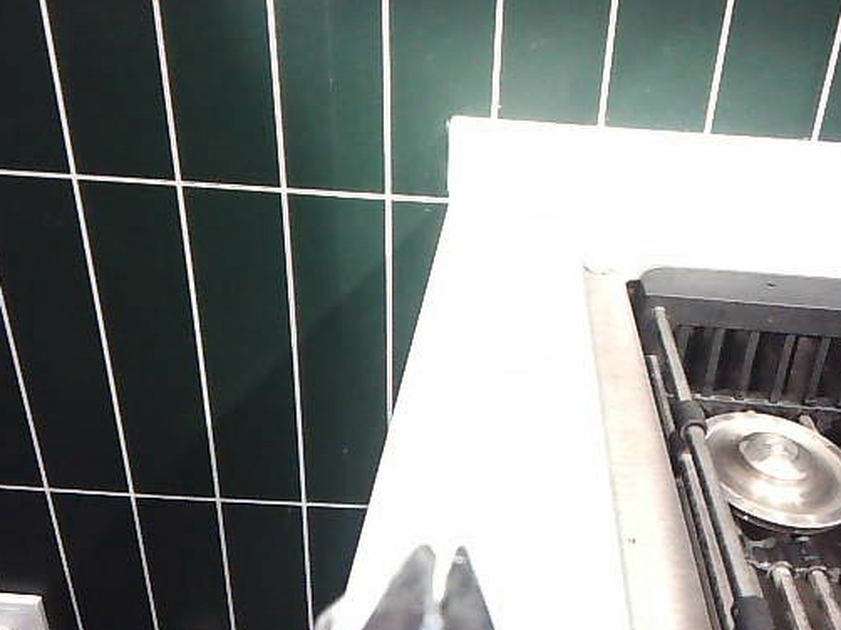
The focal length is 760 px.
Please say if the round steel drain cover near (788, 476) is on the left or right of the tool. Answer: Right
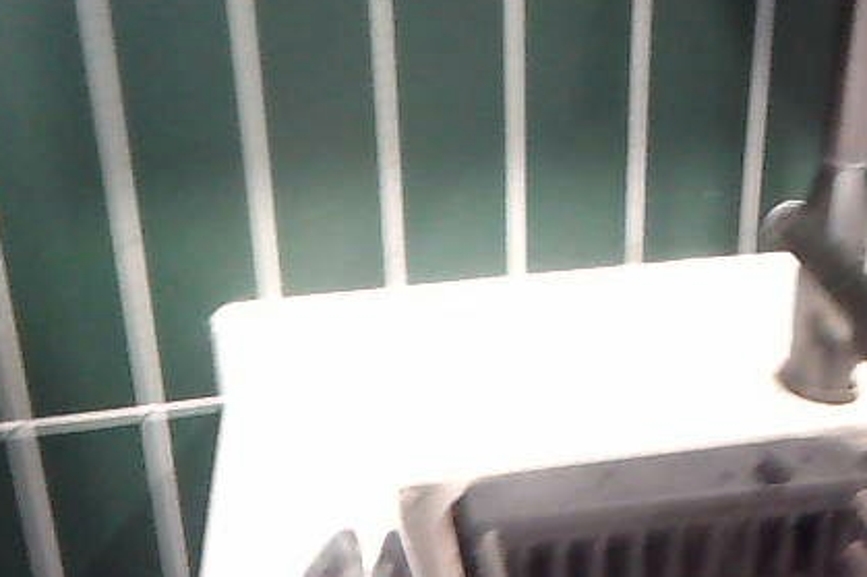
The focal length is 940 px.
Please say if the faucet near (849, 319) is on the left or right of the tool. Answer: Right
